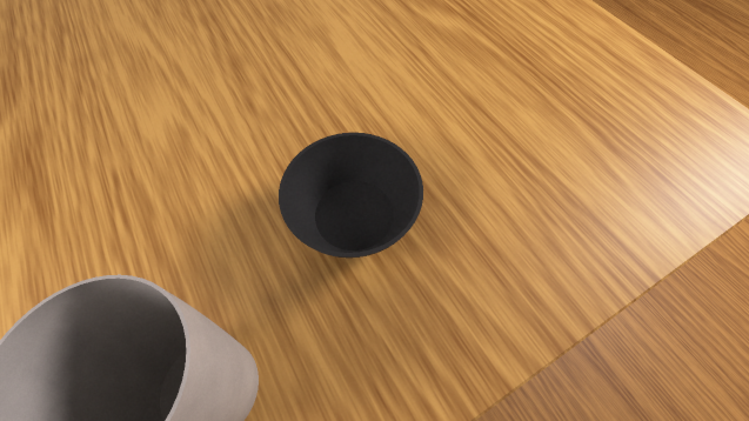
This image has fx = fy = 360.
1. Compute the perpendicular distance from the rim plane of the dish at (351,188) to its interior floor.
0.045 meters
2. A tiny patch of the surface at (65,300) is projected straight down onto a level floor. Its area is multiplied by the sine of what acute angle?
2°
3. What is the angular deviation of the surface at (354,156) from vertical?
24°
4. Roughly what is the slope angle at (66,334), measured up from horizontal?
87°
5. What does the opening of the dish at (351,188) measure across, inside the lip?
0.112 meters
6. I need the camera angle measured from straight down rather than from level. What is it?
28°
